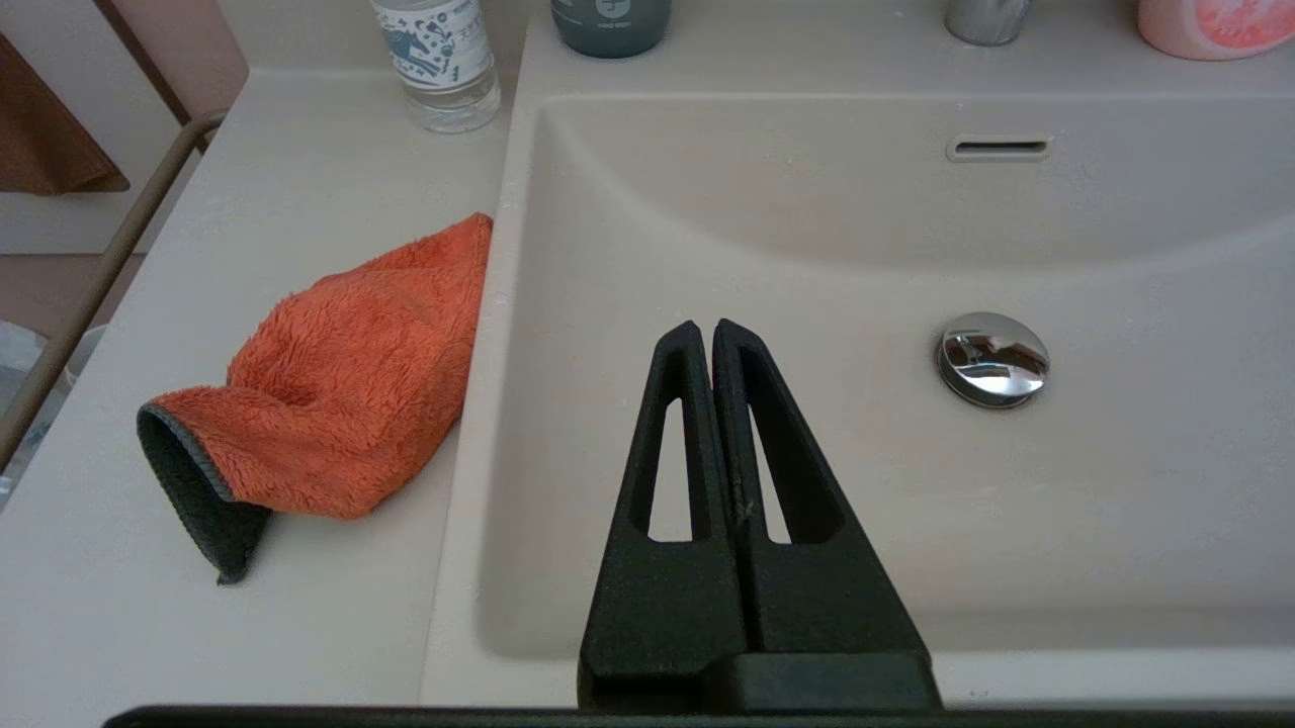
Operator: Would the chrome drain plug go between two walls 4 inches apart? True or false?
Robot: True.
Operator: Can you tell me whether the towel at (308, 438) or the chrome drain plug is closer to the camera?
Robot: towel
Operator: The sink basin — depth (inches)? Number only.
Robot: 14.0
